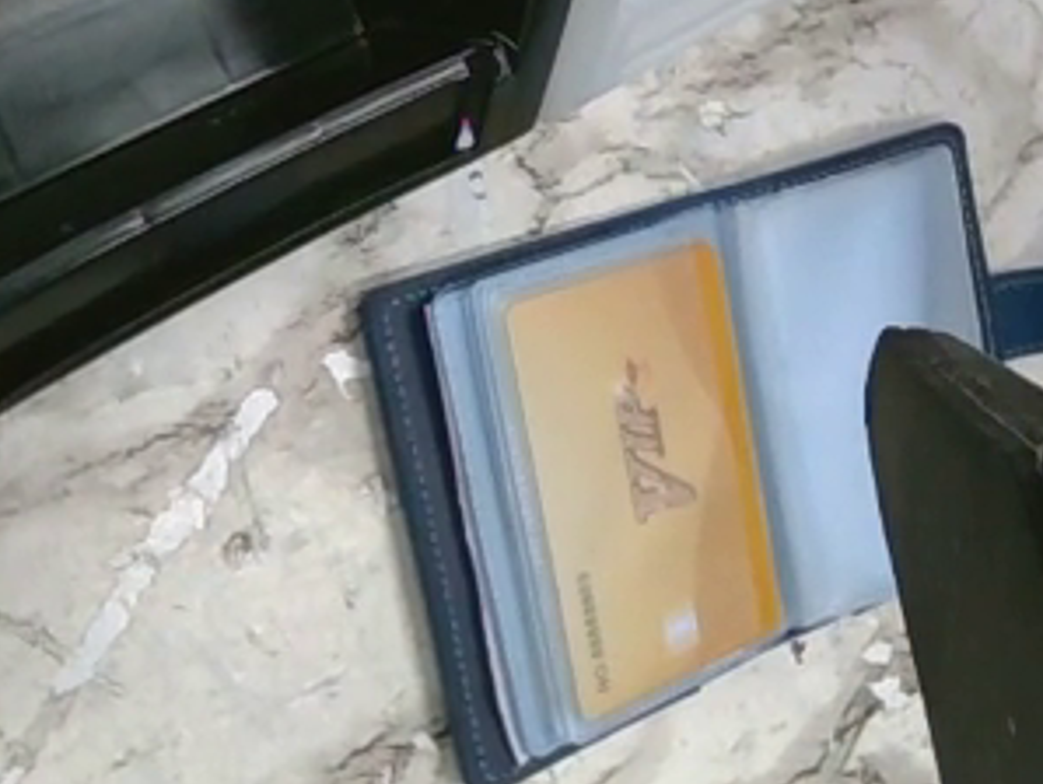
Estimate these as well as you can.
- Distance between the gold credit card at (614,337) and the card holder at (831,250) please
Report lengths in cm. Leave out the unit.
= 6.1
